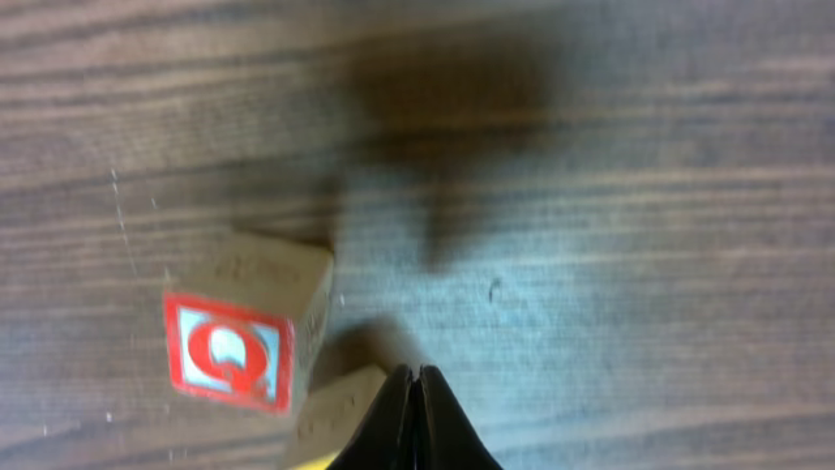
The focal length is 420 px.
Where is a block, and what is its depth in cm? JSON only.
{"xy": [244, 307], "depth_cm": 9.0}
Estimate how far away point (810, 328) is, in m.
0.109
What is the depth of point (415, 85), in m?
0.095
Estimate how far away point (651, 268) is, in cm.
10.7
